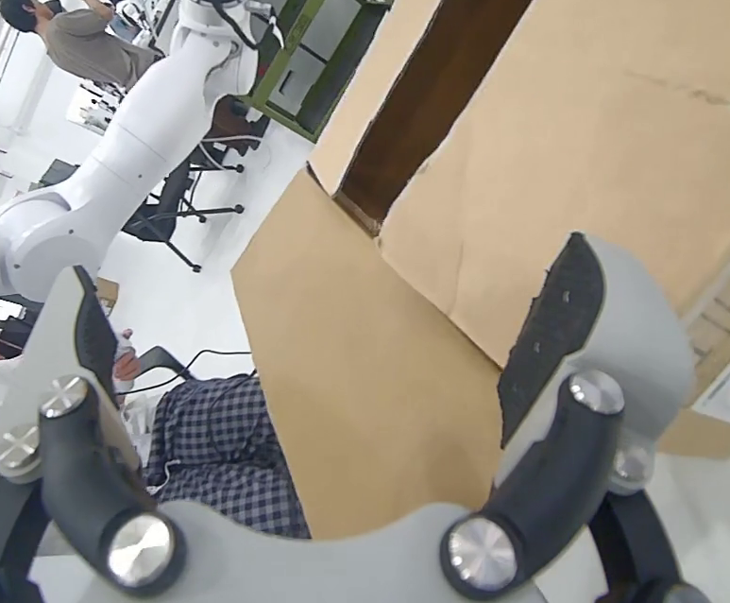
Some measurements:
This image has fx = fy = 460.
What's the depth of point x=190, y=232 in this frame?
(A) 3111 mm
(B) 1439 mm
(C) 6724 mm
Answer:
(A)
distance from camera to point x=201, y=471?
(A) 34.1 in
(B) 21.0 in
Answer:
(A)
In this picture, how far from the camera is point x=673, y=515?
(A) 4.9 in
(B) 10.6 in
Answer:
(B)
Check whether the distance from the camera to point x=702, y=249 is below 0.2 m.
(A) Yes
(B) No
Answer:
(A)
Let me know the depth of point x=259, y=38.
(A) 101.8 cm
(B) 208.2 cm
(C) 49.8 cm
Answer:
(C)
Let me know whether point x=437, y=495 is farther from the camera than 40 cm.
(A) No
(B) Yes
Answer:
(A)
